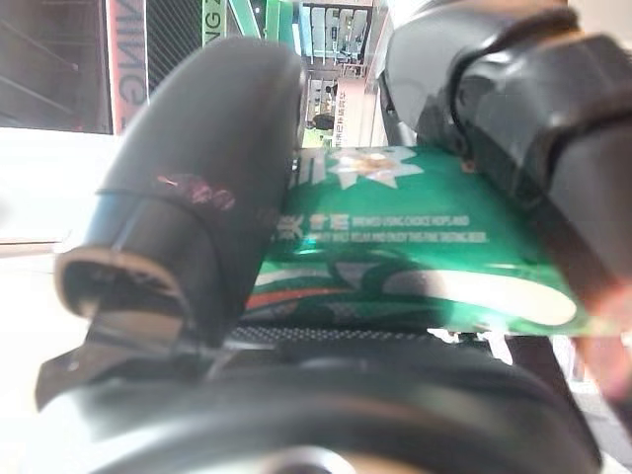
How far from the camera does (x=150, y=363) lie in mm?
52

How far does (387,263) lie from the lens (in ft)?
0.220

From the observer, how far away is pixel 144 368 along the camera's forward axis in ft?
0.169

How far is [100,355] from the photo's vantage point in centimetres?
5.2

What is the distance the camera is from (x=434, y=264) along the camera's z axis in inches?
2.61

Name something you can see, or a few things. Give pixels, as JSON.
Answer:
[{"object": "can", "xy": [414, 247]}]

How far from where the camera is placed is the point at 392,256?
67 mm

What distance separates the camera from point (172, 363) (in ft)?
0.171

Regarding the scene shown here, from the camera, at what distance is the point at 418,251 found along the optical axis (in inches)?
2.64
